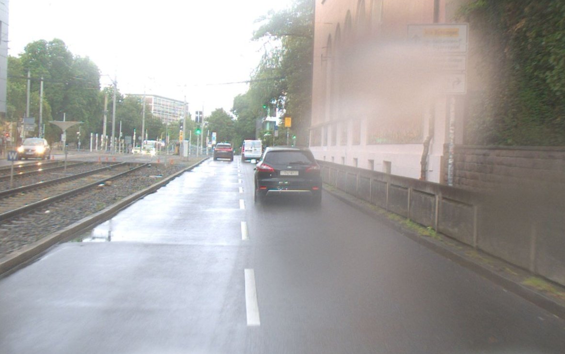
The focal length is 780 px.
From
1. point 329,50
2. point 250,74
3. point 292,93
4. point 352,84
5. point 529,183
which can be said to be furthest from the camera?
point 250,74

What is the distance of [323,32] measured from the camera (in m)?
52.0

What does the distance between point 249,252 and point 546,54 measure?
23.0 feet

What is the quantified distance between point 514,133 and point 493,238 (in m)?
6.55

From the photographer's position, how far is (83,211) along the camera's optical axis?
56.8 feet

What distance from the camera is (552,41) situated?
13.8 metres

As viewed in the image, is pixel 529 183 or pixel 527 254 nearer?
pixel 527 254

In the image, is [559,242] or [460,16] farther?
[460,16]

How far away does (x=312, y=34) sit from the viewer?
63744 millimetres

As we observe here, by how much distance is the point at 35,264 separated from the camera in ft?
32.0

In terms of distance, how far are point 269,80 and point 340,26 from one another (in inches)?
1281

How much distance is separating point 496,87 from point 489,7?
74.0 inches

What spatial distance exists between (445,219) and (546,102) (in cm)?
341

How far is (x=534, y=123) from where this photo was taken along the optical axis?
15.0m

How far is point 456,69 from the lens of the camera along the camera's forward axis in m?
18.5

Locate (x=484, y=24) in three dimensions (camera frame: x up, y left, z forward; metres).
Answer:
(3.80, -5.30, 20.04)

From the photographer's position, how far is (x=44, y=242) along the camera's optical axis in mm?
11160

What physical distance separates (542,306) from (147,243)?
6.33 m

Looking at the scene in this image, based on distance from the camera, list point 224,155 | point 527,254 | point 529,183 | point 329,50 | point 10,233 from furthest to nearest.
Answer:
point 224,155
point 329,50
point 529,183
point 10,233
point 527,254

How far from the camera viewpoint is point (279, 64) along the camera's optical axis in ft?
255

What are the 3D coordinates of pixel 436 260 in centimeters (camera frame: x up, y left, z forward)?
(-110, -212, 1069)

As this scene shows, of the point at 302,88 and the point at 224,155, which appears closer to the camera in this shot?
the point at 302,88

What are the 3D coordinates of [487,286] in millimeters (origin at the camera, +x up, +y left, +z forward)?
(-1150, -2275, 8607)
